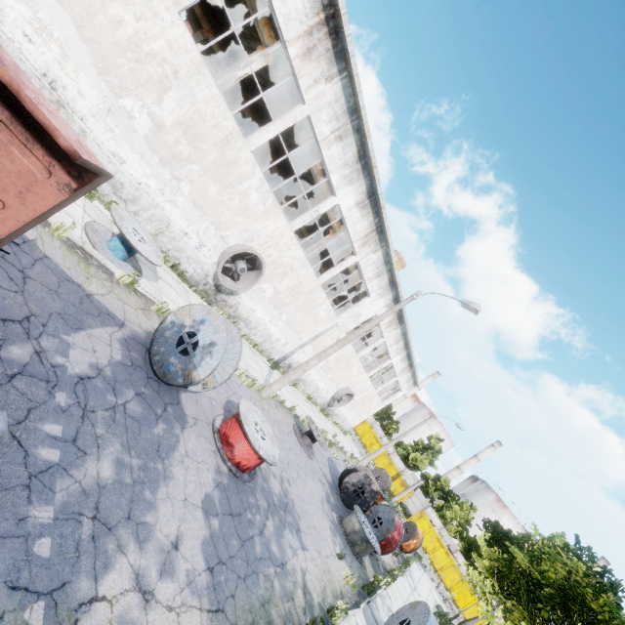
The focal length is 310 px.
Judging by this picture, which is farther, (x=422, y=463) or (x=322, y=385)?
(x=422, y=463)

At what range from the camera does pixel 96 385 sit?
564 centimetres

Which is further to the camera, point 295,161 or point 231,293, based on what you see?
point 295,161

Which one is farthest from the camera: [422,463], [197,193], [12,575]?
[422,463]

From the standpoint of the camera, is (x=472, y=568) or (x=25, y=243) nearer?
(x=25, y=243)

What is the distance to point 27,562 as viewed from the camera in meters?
3.30

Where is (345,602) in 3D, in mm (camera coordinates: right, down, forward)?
(966, 8549, 9227)

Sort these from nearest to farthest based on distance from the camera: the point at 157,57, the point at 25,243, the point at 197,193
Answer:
the point at 25,243
the point at 157,57
the point at 197,193

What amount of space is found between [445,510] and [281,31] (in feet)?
191

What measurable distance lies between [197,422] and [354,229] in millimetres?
12157

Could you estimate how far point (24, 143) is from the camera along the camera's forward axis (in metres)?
2.35

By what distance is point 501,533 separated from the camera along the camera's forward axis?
1767 centimetres

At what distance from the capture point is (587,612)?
6.23 meters

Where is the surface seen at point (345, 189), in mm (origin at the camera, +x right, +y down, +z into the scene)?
(1530, -5733, 14617)

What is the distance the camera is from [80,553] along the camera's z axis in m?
3.81

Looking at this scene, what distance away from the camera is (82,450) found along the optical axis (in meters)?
4.63

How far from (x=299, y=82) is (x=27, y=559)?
1338cm

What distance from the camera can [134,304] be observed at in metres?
8.67

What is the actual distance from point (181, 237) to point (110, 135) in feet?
13.2

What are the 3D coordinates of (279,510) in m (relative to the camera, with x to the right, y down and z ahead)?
(-0.98, 5.94, 9.39)

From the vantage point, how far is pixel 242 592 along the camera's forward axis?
19.5 feet

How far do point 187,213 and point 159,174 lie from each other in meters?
1.68

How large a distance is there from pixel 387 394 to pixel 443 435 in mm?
53490
